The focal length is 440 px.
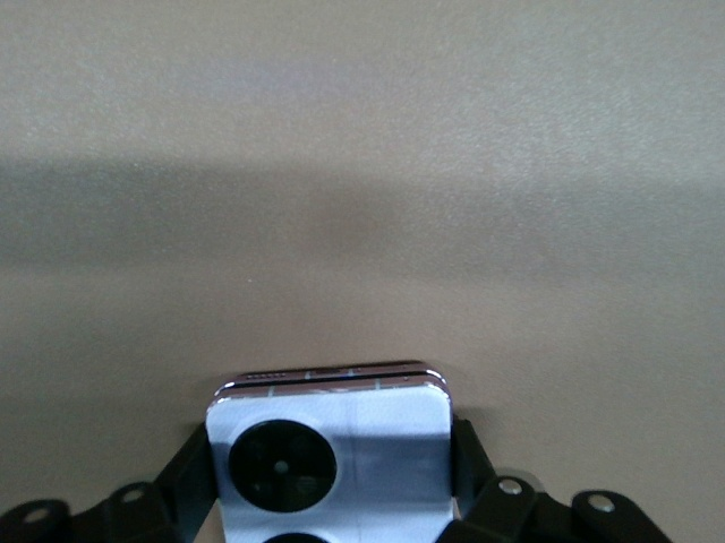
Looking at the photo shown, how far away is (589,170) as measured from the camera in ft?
0.422

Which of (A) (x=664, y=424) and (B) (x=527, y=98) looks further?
(A) (x=664, y=424)

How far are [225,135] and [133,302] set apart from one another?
58mm

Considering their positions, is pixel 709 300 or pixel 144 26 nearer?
pixel 144 26

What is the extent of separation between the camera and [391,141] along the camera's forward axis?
0.411 feet

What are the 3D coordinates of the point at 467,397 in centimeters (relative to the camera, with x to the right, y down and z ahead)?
(3.3, 4.1, 14.4)

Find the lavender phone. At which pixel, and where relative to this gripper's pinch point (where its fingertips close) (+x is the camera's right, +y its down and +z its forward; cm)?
[375, 451], offset (1.4, -0.7, -3.6)

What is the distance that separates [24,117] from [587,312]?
176 millimetres

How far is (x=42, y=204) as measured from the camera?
12.6 cm

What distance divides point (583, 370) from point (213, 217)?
0.127 m

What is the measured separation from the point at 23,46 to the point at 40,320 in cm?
7.8

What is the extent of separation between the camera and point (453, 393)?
0.143 metres

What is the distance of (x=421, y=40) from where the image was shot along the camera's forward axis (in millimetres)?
120

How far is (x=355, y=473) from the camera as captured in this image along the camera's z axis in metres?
0.129

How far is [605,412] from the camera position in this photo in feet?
0.480

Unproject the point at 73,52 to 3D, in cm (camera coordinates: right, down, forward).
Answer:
(-7.9, -6.0, 11.8)

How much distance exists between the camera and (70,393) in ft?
0.457
